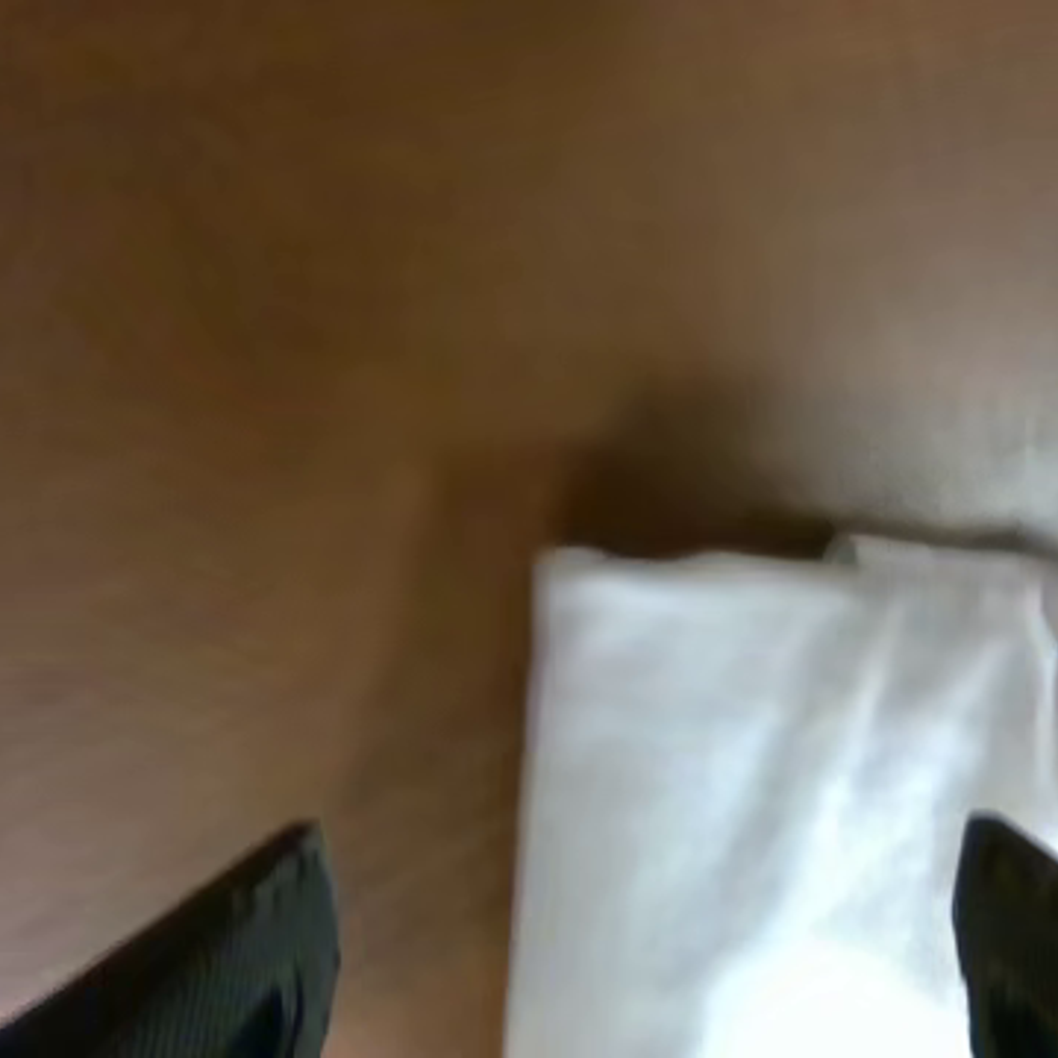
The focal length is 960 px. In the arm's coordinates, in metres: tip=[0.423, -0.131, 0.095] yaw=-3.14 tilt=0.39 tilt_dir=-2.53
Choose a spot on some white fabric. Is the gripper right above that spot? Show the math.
White fabric: pixel (797, 706)
Where the gripper would land: (487, 589)
Error right in the picture ≈ 0.067 m
Error up in the picture ≈ -0.032 m
Picture right, in the arm's axes = (cos(yaw), sin(yaw)) = (cos(-3.14), sin(-3.14)) = (-1.000, -0.002)
Picture up, in the arm's axes = (-sin(yaw), cos(yaw)) = (0.002, -1.000)
Move = error right * picture right + error up * picture up = 0.067 * (-1.000, -0.002) + (-0.032) * (0.002, -1.000) = (-0.067, 0.032) m
New position = tip + move = (0.423, -0.131) + (-0.067, 0.032) = (0.356, -0.099) m
Length of the move = sqrt((-0.067)^2 + 0.032^2) = 0.074 m
Lined up (within 0.02 m)? 0.074 >= 0.02, so no
